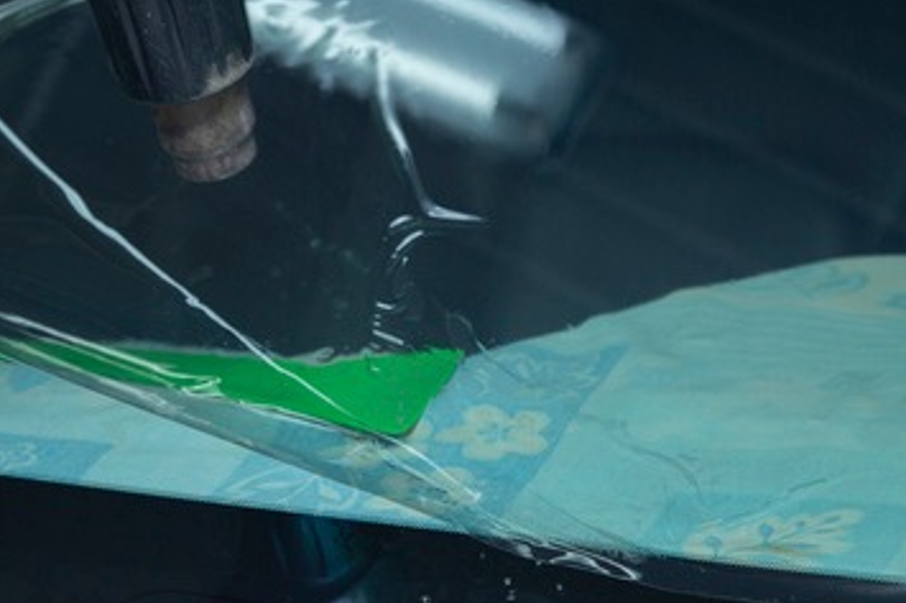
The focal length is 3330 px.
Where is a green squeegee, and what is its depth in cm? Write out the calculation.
Pixel: (274, 379)
Edge pixels: (8, 348), (432, 394)
Size in pixels = sqrt((432 - 8)^2 + (394 - 348)^2) = 426 px
True size: about 15.9 cm
Depth = focal length * true size / size in pixels = 3330 * 15.9 / 426 = 124.3 cm
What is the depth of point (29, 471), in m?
1.29
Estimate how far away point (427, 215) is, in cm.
128.6
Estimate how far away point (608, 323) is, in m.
1.26
